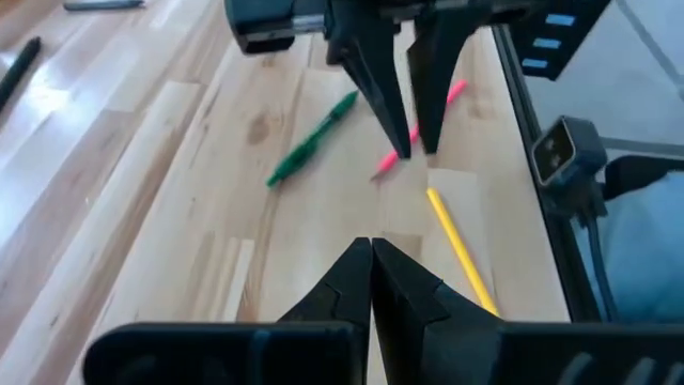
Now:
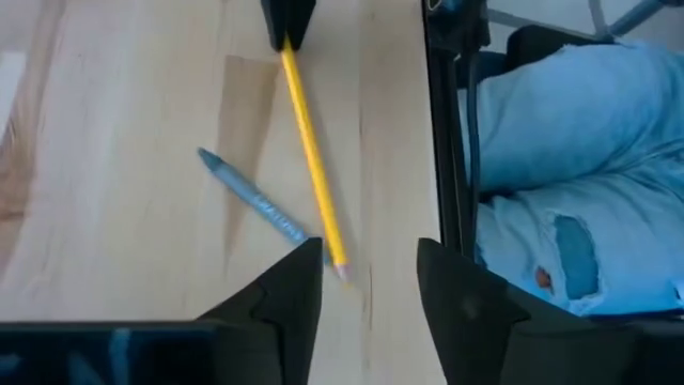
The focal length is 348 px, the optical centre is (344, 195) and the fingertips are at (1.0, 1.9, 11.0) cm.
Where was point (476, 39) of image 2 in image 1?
[591, 208]
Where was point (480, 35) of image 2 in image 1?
[595, 207]
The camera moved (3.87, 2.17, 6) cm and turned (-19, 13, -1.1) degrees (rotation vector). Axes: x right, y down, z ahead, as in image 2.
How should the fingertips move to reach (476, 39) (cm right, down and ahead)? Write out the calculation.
Match in image 1: (591, 208)
Lens distortion: small
With the camera's turn undone = (591, 208) rotated by (19, -13, 1.1) degrees = (494, 98)
Parallax in y = 98 - 39 = 59 px
Pixels from centre = 98 - 195 = -97 px
Depth = (focal length · move down - pixels from centre · move ahead) / parallax = (348 · 2.17 - (-97) · 6) / 59 = (755.16 - (-582)) / 59 = 1337.16 / 59 = 22.7 cm
Right of the camera ≈ 8.7 cm
Down from the camera ≈ -10.3 cm
Offset = (right, down, depth) - fingertips = (8.7, -10.3, 22.7) - (1.0, 1.9, 11.0) = (7.7, -12.2, 11.7) cm
Between the fingers? no
